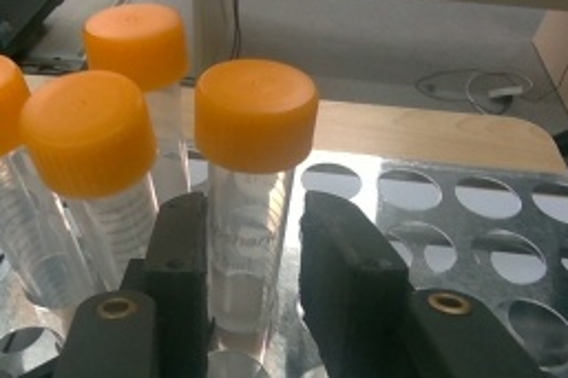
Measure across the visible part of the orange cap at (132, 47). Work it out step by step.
Physical span ~ 2.0 cm
Edge pixels: (85, 47), (184, 47)
Span in the image = 184 - 85 = 99 px
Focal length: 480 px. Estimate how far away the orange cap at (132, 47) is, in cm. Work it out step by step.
Depth = focal length * physical span / span in the image = 480 * 2.0 / 99 = 9.7 cm
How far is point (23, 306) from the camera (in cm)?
11.8
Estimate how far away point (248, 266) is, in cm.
8.6
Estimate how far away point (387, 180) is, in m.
0.150
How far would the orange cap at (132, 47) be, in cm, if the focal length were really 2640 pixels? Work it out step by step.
Depth = focal length * physical span / span in the image = 2640 * 2.0 / 99 = 53.3 cm
